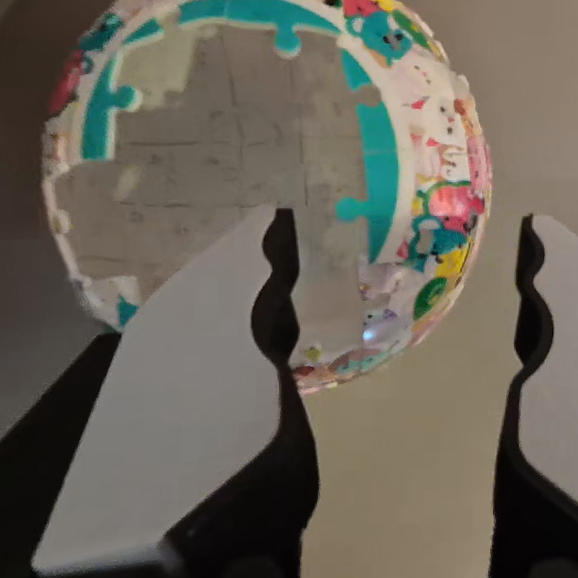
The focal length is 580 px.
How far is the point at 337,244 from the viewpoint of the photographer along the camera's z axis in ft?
0.428

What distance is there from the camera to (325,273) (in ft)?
0.438

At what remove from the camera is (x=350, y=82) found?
127mm

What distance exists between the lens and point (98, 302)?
152 mm

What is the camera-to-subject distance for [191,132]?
130 mm

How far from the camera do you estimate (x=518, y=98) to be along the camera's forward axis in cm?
26.8
